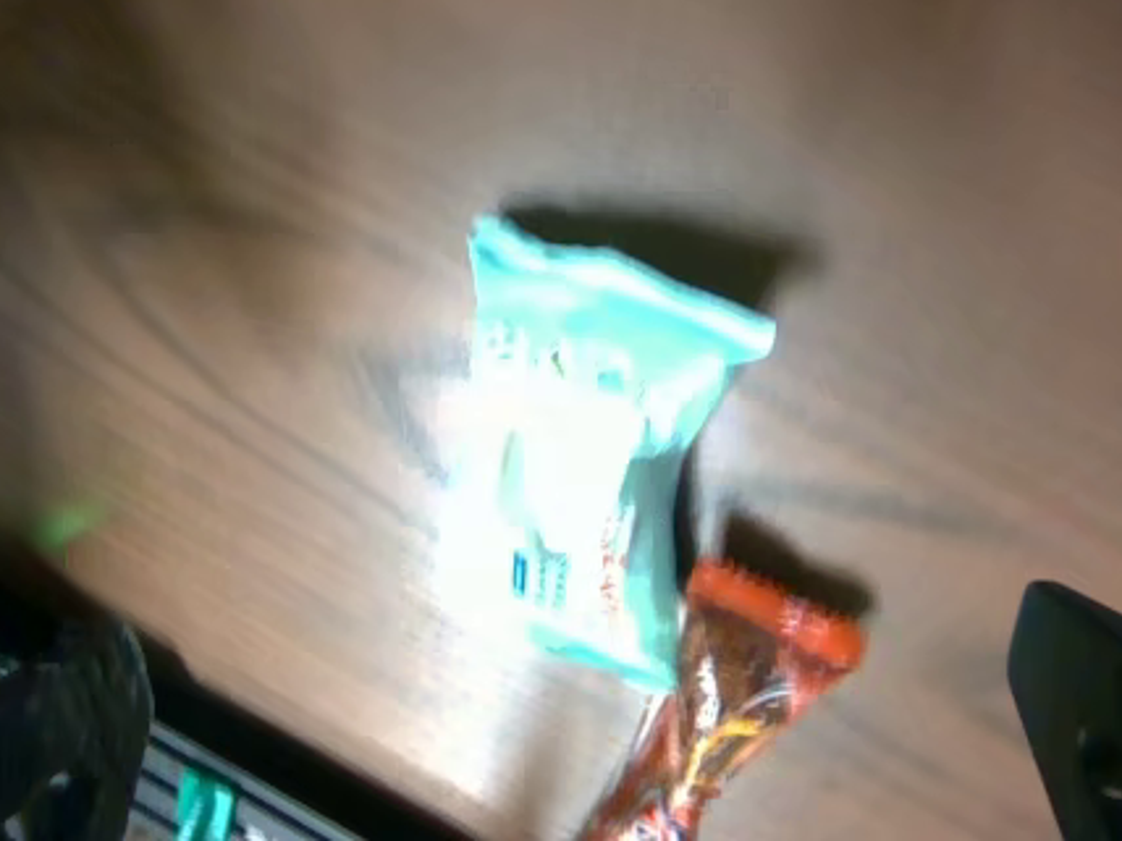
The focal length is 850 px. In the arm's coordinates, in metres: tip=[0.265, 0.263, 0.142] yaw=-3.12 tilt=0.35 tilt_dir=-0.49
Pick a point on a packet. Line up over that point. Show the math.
Packet: at (593, 462)
Going straight down, the gripper lands at: (712, 385)
Error right in the image ≈ -0.026 m
Error up in the image ≈ -0.020 m
Image right, in the arm's axes = (cos(yaw), sin(yaw)) = (cos(-3.12), sin(-3.12)) = (-1.000, -0.022)
Image up, in the arm's axes = (-sin(yaw), cos(yaw)) = (0.022, -1.000)
Move = error right * image right + error up * image up = -0.026 * (-1.000, -0.022) + (-0.020) * (0.022, -1.000) = (0.026, 0.021) m
Target = tip + move = (0.265, 0.263) + (0.026, 0.021) = (0.291, 0.284) m
Length of the move = sqrt(0.026^2 + 0.021^2) = 0.033 m
Lined up already (within 0.02 m)? 0.033 >= 0.02, so no
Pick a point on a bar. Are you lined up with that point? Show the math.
Bar: at (743, 679)
Going straight down, the gripper lands at: (712, 385)
Error right in the image ≈ 0.012 m
Error up in the image ≈ -0.085 m
Image right, in the arm's axes = (cos(yaw), sin(yaw)) = (cos(-3.12), sin(-3.12)) = (-1.000, -0.022)
Image up, in the arm's axes = (-sin(yaw), cos(yaw)) = (0.022, -1.000)
Move = error right * image right + error up * image up = 0.012 * (-1.000, -0.022) + (-0.085) * (0.022, -1.000) = (-0.014, 0.085) m
Target = tip + move = (0.265, 0.263) + (-0.014, 0.085) = (0.251, 0.348) m
Length of the move = sqrt((-0.014)^2 + 0.085^2) = 0.086 m
Lined up (within 0.02 m)? 0.086 >= 0.02, so no
